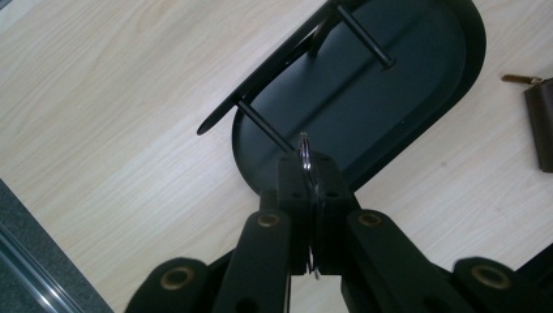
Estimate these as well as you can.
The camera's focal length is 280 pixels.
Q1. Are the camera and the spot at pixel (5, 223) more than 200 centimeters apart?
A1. no

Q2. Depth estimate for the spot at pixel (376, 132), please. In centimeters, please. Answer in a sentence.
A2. The range from the camera to the spot at pixel (376, 132) is 31.9 centimeters.

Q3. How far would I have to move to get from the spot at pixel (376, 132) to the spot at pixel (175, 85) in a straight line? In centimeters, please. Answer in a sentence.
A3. The estimated distance from the spot at pixel (175, 85) to the spot at pixel (376, 132) is 23.3 centimeters.

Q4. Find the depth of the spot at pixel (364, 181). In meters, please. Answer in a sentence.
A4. From the viewpoint of this photo, the spot at pixel (364, 181) is 0.318 meters away.

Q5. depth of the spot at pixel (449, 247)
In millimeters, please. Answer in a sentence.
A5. Seen from the camera, the spot at pixel (449, 247) lies at a depth of 325 millimeters.

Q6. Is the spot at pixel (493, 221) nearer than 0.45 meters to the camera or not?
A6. yes

